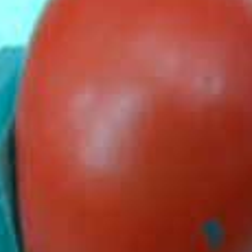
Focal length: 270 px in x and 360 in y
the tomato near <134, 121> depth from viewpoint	46 millimeters
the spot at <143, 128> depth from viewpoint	46 millimeters
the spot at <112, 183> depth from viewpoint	47 millimeters
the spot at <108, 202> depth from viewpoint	47 millimeters
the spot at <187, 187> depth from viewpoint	47 millimeters
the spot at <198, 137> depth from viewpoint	46 millimeters
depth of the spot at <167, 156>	46 millimeters
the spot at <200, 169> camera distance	47 millimeters
